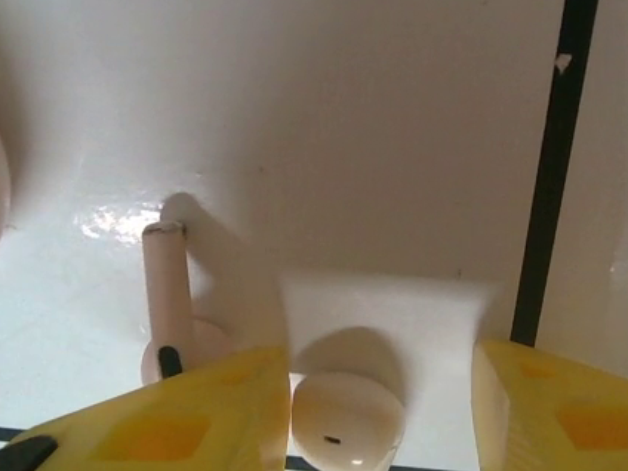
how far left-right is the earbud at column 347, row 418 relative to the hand For the earbud at column 347, row 418: 0.5 cm to the left.
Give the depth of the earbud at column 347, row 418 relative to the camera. Roughly 9.1 cm.
